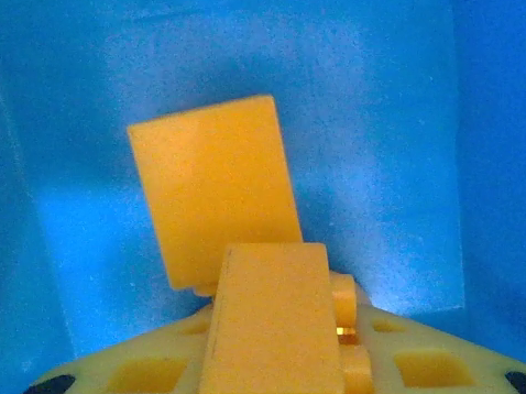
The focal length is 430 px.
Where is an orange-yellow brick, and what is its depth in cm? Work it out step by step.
Position in the image: (270, 312)
Endpoints: (209, 337), (337, 337)
Apparent size = 337 - 209 = 128 px
Real size ≈ 1.9 cm
Depth = focal length * real size / apparent size = 430 * 1.9 / 128 = 6.4 cm
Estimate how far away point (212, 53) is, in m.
0.12
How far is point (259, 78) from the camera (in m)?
0.12
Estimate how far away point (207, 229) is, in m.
0.10
